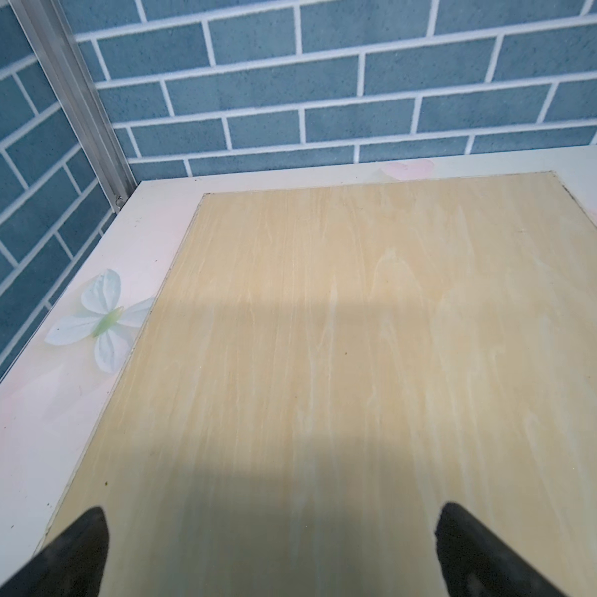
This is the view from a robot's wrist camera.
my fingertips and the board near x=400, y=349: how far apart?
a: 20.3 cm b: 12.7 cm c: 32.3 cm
b
